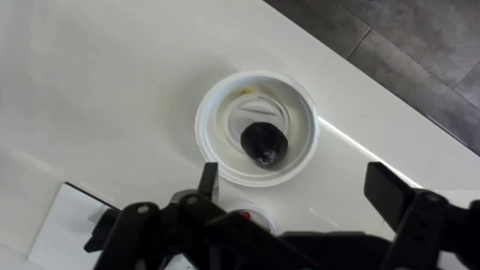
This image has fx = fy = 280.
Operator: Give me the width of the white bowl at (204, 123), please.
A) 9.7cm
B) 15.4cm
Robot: B
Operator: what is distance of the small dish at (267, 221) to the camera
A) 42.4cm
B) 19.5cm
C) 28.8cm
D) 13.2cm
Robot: A
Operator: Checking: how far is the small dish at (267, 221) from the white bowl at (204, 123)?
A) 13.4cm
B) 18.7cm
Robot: B
